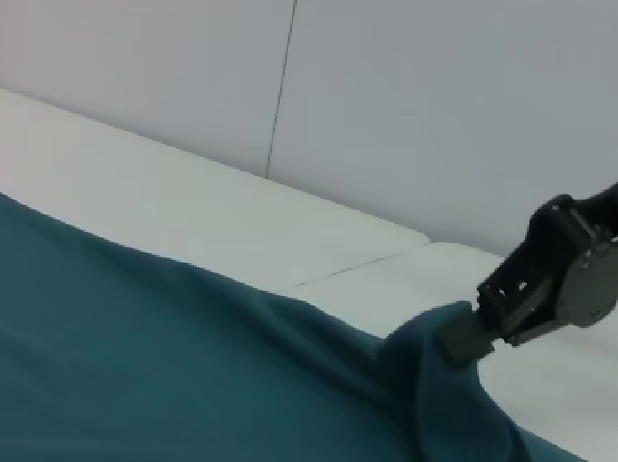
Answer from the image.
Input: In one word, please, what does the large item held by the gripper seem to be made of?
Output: Fabric
Input: Work out how far the spot @ 12,381 is from the camera's viewpoint. Use a full sentence.
Output: Relative to the camera, the spot @ 12,381 sits at a depth of 45.0 centimetres.
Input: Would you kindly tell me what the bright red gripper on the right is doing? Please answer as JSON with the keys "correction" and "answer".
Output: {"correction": "The gripper is black, not bright red.", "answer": "It is holding a raised part of the large item below it."}
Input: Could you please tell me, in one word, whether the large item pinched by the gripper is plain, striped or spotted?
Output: Plain
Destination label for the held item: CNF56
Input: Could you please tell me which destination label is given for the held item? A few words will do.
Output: The label is CNF56
